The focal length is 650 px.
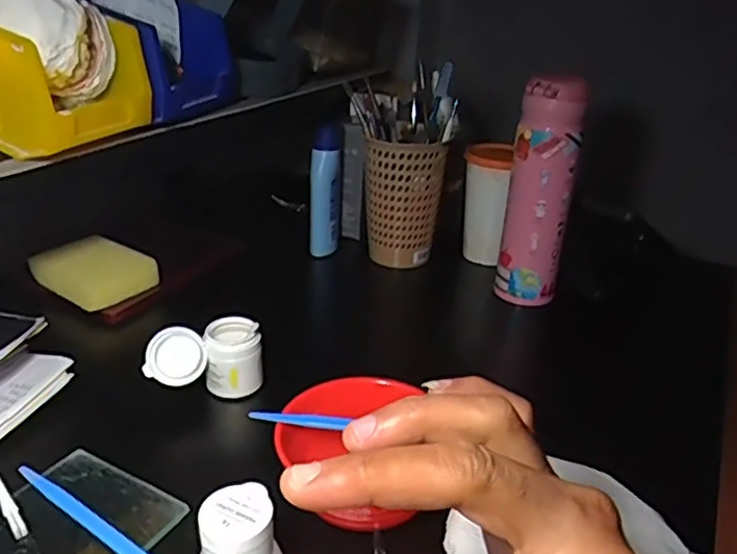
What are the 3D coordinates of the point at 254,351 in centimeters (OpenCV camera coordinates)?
(-8.8, 5.7, 50.5)

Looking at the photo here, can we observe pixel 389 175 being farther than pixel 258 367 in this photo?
Yes

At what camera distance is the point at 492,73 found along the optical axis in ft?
3.93

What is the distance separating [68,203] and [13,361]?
0.682 feet

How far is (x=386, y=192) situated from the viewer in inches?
27.10

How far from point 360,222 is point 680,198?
1.863 ft

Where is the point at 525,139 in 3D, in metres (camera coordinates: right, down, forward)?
(0.144, -0.127, 0.602)

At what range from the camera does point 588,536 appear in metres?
0.20

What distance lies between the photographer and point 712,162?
35.02 inches

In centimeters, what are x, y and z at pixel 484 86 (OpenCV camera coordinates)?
(22.4, -36.7, 126.1)

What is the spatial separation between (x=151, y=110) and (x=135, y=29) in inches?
2.31

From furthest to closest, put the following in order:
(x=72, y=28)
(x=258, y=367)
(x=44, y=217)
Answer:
(x=44, y=217) → (x=258, y=367) → (x=72, y=28)

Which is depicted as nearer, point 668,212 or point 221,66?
point 221,66

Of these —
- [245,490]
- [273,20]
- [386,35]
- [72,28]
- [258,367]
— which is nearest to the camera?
[245,490]

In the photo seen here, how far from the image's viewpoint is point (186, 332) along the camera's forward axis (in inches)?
19.50

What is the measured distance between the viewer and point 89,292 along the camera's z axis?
1.981ft

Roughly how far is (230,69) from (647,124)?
59.8cm

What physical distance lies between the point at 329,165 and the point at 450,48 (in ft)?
2.27

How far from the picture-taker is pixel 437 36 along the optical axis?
1.28m

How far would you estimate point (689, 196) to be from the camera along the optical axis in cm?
103.8

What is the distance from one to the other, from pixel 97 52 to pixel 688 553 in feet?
1.61

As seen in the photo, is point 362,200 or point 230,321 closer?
point 230,321

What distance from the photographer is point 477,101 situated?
4.300 feet
